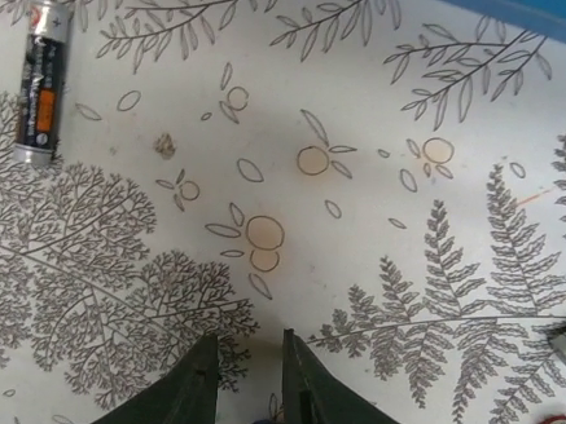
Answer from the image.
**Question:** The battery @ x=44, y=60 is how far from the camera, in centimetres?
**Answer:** approximately 13.2 cm

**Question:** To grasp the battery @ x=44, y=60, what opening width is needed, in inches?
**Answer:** approximately 0.4 in

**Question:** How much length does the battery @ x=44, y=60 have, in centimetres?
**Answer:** approximately 4.2 cm

